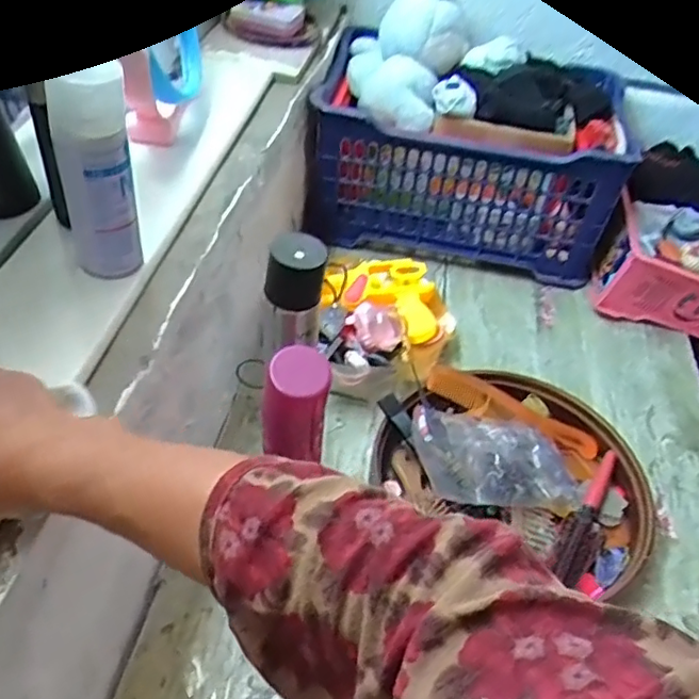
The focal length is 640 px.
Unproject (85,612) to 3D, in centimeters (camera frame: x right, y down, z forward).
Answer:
(-19.6, 19.5, 47.2)

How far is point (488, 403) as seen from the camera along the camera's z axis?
76.0cm

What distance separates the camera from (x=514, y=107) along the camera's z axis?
0.81 metres

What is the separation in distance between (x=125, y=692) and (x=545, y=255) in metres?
0.73

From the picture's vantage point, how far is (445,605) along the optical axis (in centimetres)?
24.7

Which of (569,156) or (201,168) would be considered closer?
(201,168)

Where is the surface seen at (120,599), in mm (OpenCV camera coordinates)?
(-196, 215, 546)

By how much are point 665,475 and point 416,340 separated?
1.105ft

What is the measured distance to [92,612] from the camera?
1.596 ft

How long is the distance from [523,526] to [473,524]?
0.41m

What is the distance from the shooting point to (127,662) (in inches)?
22.74

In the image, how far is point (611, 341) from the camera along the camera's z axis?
857mm

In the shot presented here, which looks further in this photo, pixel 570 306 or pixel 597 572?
pixel 570 306

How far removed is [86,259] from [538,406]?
526 millimetres

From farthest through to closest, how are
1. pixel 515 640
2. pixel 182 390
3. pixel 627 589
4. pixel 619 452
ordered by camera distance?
pixel 619 452
pixel 627 589
pixel 182 390
pixel 515 640

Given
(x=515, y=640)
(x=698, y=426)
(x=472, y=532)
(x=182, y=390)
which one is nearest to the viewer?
(x=515, y=640)

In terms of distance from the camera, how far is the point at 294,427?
1.650ft

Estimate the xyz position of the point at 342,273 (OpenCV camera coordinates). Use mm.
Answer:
(-9, -104, 865)

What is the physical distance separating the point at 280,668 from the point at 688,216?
0.74m

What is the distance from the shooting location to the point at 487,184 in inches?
32.89

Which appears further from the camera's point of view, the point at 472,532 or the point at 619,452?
the point at 619,452

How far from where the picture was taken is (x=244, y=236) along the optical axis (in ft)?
2.21

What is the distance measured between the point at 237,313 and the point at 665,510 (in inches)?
20.49
